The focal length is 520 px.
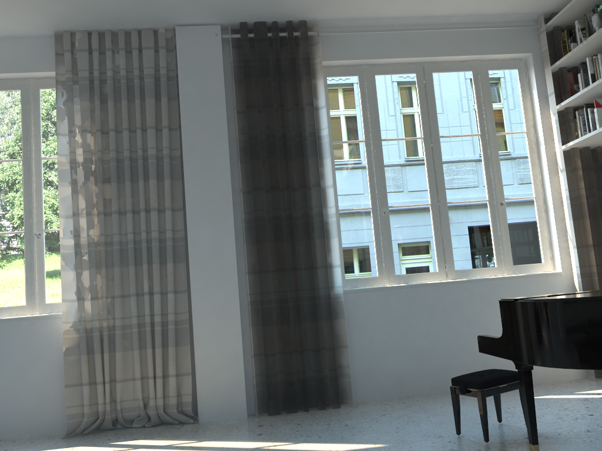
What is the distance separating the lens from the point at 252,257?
4288mm

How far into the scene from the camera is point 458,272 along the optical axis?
4.55 metres

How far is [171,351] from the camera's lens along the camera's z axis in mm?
4026

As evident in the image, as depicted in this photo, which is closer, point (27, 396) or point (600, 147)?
point (27, 396)

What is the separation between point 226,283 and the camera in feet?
13.6

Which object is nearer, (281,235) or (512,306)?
(512,306)

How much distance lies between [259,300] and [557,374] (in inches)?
103

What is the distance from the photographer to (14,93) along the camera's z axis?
173 inches

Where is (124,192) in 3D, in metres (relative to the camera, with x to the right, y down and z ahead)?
(-1.44, -0.32, 4.24)

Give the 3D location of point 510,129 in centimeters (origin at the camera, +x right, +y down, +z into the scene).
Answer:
(191, -94, 476)

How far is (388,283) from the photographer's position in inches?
176

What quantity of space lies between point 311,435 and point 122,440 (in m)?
1.36

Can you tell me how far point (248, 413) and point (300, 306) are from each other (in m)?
0.95

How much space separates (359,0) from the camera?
4223 millimetres

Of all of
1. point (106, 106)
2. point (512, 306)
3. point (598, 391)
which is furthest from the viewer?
point (106, 106)

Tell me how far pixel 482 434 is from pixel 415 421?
524 mm

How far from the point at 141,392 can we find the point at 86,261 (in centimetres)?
112

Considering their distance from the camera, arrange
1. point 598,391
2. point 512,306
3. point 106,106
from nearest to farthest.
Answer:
1. point 512,306
2. point 598,391
3. point 106,106

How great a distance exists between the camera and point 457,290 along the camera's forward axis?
4430mm

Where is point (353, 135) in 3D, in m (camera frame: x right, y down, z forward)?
(0.46, -0.85, 4.61)

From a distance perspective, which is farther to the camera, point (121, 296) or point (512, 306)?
point (121, 296)

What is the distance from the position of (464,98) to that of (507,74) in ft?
1.60

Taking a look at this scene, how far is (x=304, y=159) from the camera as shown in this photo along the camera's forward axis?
4.31 m
